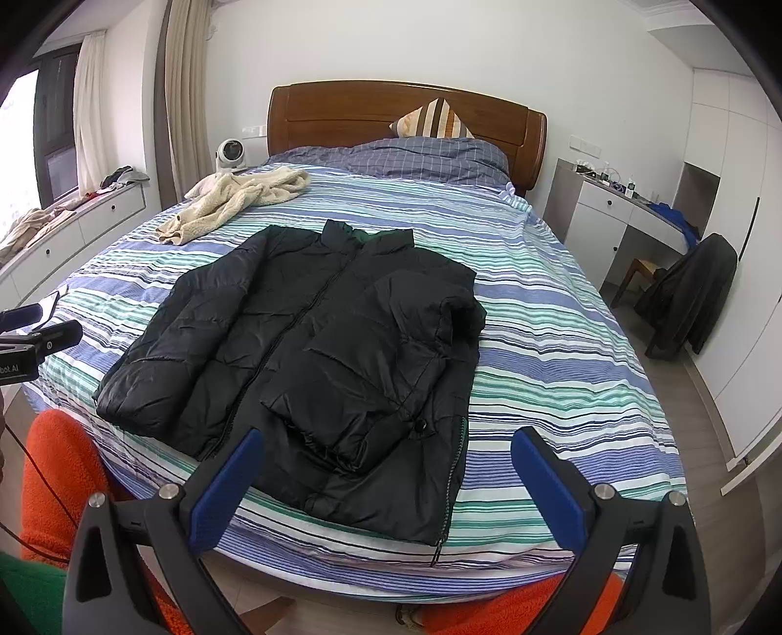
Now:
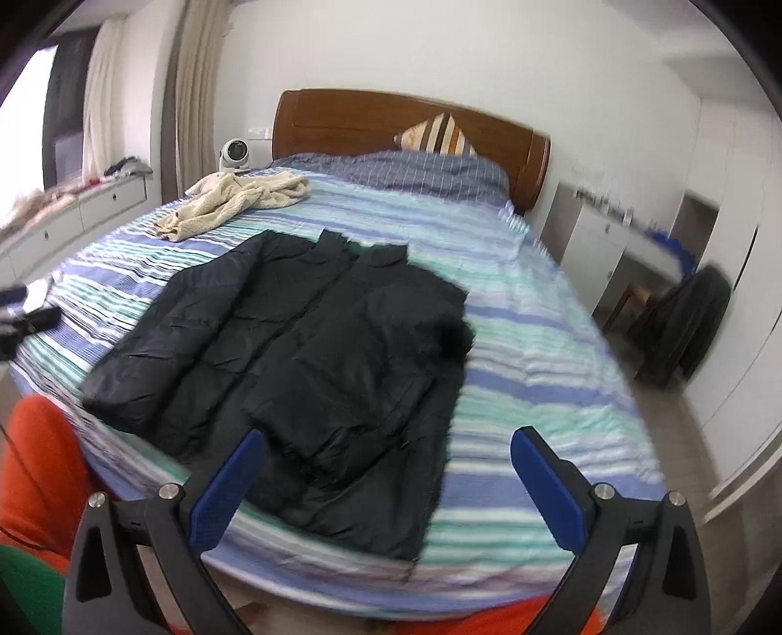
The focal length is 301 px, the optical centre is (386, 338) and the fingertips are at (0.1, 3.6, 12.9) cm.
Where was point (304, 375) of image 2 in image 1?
[317, 365]
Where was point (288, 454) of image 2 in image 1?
[309, 444]
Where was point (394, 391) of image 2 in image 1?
[409, 375]
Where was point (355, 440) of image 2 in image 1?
[372, 427]
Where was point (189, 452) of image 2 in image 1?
[209, 451]
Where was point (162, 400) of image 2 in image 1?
[178, 402]
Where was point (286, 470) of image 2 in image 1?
[307, 461]
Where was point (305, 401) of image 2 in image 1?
[320, 391]
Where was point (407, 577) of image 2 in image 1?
[433, 560]
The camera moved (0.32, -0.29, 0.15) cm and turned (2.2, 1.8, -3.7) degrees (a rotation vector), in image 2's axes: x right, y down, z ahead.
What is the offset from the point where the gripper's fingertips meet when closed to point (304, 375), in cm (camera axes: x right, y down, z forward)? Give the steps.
In image 1: (317, 365)
Lens distortion: small
Without the rotation = (317, 365) rotated by (-2.2, -1.8, 3.7) degrees = (305, 372)
Parallax in y = 372 - 375 = -3 px, too small to triangulate
Depth by eye ≈ 30.5 cm
Right of the camera ≈ -8.6 cm
Down from the camera ≈ 3.8 cm
Offset = (right, down, depth) - fingertips = (-8.6, 3.8, 30.5) - (0.1, 3.6, 12.9) = (-8.7, 0.2, 17.6) cm
Between the fingers? no
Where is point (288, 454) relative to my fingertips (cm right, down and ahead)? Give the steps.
In image 1: (309, 444)
Lens distortion: small
Without the rotation = (309, 444) rotated by (-2.2, -1.8, 3.7) degrees = (290, 453)
Parallax in x = 290 - 288 = 2 px, too small to triangulate
Depth by eye ≈ 25.4 cm
Right of the camera ≈ -9.1 cm
Down from the camera ≈ 10.7 cm
Offset = (right, down, depth) - fingertips = (-9.1, 10.7, 25.4) - (0.1, 3.6, 12.9) = (-9.2, 7.1, 12.5) cm
Between the fingers? no
